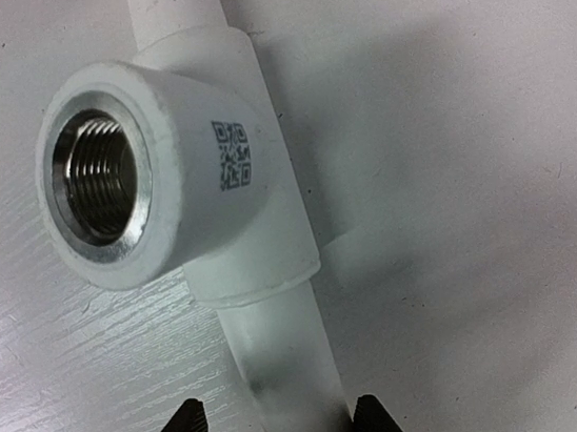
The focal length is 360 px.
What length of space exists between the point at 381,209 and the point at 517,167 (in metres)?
0.053

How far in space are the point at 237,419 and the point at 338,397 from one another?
44 millimetres

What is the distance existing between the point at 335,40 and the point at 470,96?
4.8cm

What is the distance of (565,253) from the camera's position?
0.110m

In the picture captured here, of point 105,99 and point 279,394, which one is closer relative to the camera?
point 105,99

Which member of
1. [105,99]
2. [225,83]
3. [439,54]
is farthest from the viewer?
[439,54]

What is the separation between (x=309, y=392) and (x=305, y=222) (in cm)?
4.3

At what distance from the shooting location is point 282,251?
7.9 cm

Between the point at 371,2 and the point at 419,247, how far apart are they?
3.23 inches

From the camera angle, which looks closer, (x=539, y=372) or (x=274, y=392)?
(x=274, y=392)

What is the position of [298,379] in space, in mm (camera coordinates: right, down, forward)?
(3, 40, 83)

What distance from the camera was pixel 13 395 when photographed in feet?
0.367

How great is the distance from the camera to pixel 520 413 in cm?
11.3

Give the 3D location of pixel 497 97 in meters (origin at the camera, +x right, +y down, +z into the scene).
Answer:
(0.072, -0.041, 0.106)

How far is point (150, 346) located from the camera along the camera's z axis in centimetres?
11.0

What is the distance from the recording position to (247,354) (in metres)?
0.083

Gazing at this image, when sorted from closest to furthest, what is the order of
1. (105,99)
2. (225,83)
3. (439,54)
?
(105,99)
(225,83)
(439,54)

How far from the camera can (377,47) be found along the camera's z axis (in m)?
0.106

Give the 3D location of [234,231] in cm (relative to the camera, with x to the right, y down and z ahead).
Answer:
(-1.1, 0.3, 7.1)

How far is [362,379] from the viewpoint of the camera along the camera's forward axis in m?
0.112

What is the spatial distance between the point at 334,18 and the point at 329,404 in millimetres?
115

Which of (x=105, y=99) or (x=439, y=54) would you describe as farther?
(x=439, y=54)

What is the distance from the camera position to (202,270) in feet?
0.254
